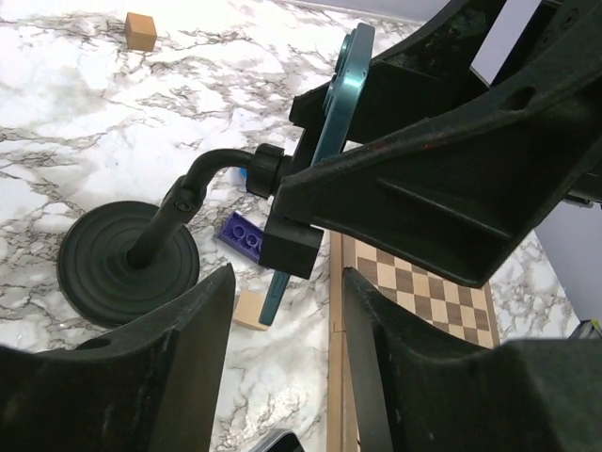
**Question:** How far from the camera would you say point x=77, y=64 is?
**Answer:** 35 centimeters.

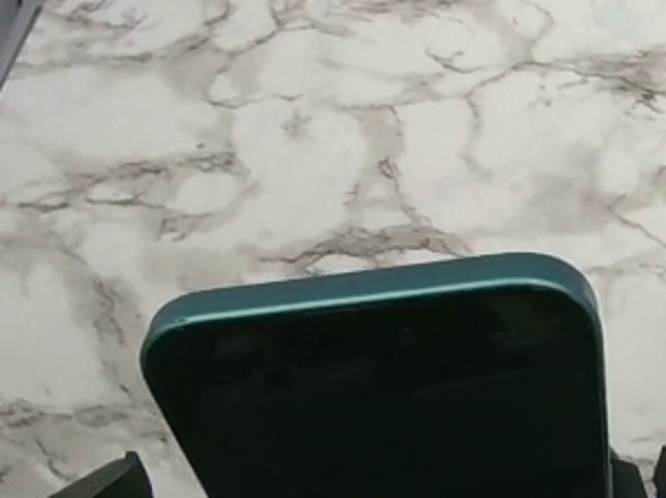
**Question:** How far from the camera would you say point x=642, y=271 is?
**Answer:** 40 centimeters.

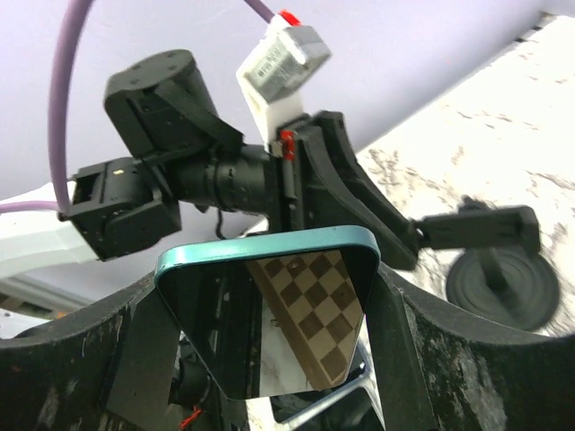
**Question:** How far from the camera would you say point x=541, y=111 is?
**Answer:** 48 centimeters.

